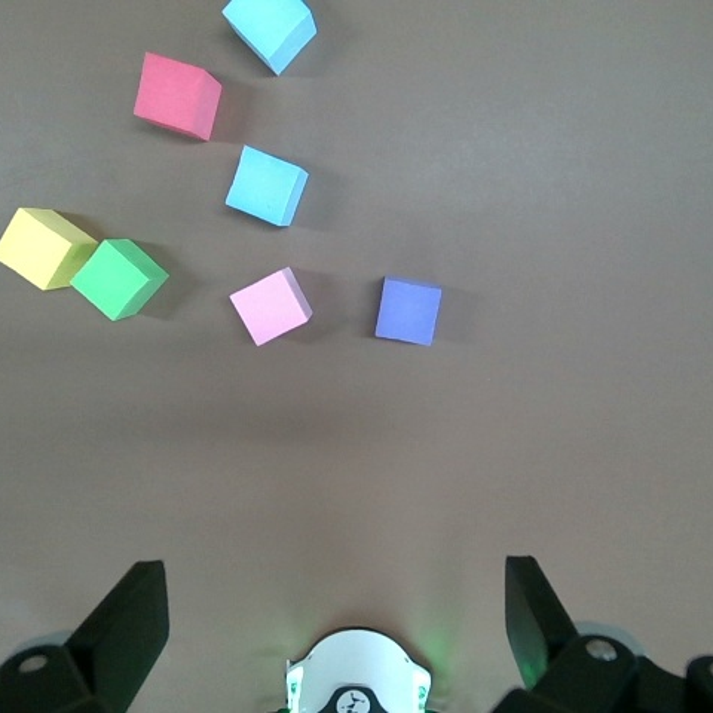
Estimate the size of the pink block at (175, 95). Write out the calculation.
Real size: about 7.4 cm
Edges: (140, 84), (215, 108)
Apparent size = sqrt((215 - 140)^2 + (108 - 84)^2) = 79 px
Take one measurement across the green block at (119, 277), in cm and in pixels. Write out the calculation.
Real size: about 7.6 cm
Edges: (95, 306), (141, 252)
Apparent size = sqrt((141 - 95)^2 + (306 - 252)^2) = 71 px
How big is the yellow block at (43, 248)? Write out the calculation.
Real size: about 7.7 cm
Edges: (25, 276), (63, 218)
Apparent size = sqrt((63 - 25)^2 + (276 - 218)^2) = 69 px
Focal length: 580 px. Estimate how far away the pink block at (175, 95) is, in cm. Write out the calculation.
Depth = focal length * real size / apparent size = 580 * 7.4 / 79 = 54.3 cm
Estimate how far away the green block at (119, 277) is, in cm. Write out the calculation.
Depth = focal length * real size / apparent size = 580 * 7.6 / 71 = 62.1 cm
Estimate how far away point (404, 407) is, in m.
0.680
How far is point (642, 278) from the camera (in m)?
0.641
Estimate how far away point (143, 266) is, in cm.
60.9
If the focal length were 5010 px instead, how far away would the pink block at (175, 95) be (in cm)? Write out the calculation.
Depth = focal length * real size / apparent size = 5010 * 7.4 / 79 = 469.3 cm
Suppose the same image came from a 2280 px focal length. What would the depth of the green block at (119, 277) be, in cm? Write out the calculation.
Depth = focal length * real size / apparent size = 2280 * 7.6 / 71 = 244.1 cm
